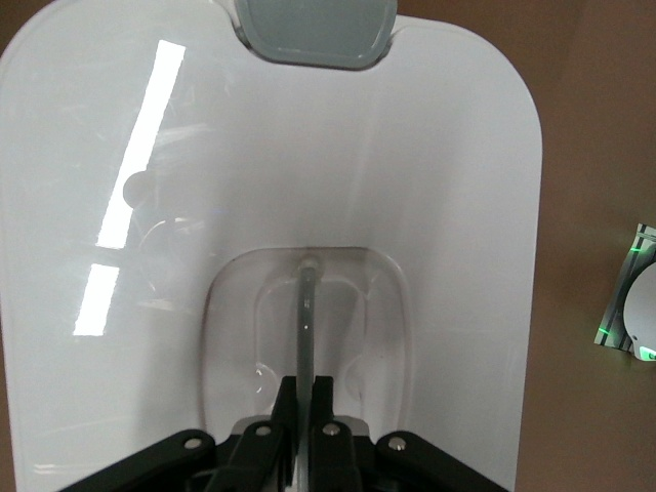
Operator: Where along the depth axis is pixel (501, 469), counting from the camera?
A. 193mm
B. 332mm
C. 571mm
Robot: A.
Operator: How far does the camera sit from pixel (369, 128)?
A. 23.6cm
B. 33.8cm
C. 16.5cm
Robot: C.
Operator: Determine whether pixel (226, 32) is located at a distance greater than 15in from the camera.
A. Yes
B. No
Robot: B.
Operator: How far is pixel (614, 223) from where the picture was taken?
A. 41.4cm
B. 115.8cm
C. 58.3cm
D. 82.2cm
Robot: C.
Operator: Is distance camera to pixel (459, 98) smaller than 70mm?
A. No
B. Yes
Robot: A.
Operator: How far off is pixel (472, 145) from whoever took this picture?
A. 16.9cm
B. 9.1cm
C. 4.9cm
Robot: A.
